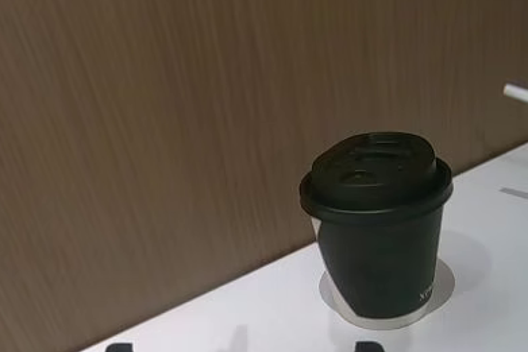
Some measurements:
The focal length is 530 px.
Input: What is the length of the cup at its widest or tallest, whichever is longer in inches?
Output: approx. 4.6 inches
Input: From the camera, how far is the cup in inches?
Output: approx. 11.6 inches
Input: Would you mind estimating how wide the cup is in inches?
Output: approx. 3.1 inches
